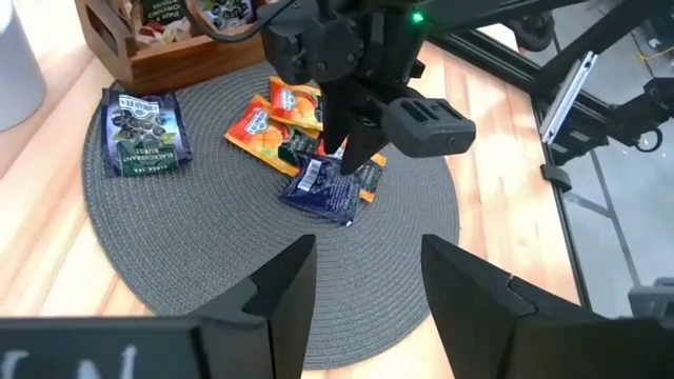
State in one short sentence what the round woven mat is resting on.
The round woven mat is on a light wooden table.
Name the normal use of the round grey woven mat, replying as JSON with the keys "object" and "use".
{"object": "round grey woven mat", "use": "protecting a table surface under dishes or other items"}
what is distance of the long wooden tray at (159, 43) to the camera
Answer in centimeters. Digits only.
27.1
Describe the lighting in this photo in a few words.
Bright and fairly even
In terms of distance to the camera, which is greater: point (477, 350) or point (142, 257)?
point (142, 257)
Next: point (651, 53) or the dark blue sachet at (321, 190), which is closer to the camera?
dark blue sachet at (321, 190)
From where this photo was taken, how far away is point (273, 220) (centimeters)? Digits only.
30.0
